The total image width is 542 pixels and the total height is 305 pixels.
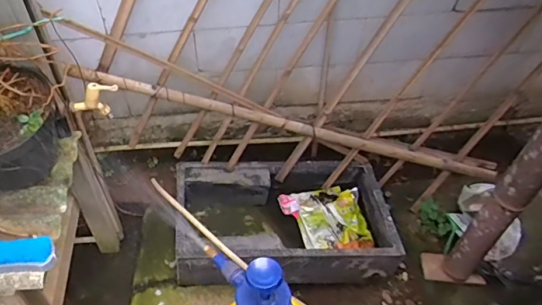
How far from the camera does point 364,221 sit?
70.23 inches

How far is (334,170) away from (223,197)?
0.451 metres

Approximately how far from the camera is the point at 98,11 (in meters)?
1.473

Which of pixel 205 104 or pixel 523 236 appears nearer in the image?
pixel 205 104

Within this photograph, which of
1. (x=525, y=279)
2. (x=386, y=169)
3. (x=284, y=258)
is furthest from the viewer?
(x=386, y=169)

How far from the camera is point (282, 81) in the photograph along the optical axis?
166.6 centimetres

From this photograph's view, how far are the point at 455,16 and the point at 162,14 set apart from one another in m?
1.003

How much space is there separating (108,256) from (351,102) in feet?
3.808

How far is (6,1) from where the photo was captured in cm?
87.6

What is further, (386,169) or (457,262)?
(386,169)

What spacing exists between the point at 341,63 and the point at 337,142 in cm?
28.5

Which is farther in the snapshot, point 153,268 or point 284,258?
point 153,268

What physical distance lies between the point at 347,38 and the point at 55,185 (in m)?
1.097

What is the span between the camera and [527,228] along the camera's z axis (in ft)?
6.040

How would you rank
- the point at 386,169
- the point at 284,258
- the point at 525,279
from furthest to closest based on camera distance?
1. the point at 386,169
2. the point at 525,279
3. the point at 284,258

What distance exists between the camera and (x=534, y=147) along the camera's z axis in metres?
1.197

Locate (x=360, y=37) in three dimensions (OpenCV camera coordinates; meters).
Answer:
(0.302, -0.400, 1.624)

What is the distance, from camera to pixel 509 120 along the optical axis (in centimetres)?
202.5

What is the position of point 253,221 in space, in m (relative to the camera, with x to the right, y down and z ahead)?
(-0.074, 0.270, 1.751)

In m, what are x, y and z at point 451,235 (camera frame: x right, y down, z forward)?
(0.619, 0.292, 1.665)

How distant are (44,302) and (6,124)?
1.464 feet

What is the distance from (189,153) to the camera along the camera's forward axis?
2030mm

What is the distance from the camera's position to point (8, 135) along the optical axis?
932mm
